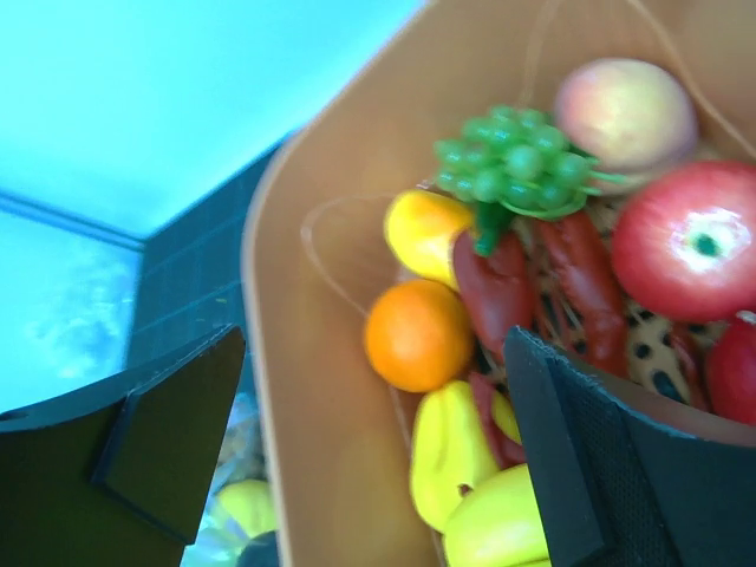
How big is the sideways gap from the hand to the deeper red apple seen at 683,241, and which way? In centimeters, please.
The TCP must translate sideways to align with the deeper red apple seen at 683,241, by 14 centimeters to the right.

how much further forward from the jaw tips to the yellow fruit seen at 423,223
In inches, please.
Along the tool axis, the yellow fruit seen at 423,223 sits beyond the tool tip by 6 inches.

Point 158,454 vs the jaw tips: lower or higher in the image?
Point 158,454 is lower in the image.

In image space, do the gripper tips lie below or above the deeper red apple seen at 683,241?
In the picture, the gripper tips are below the deeper red apple seen at 683,241.

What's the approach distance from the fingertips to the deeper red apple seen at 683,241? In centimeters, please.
Only counting the approach direction, the deeper red apple seen at 683,241 is forward of the fingertip plane by 6 centimeters.

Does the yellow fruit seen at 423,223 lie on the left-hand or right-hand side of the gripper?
With the gripper as reference, the yellow fruit seen at 423,223 sits to the right.

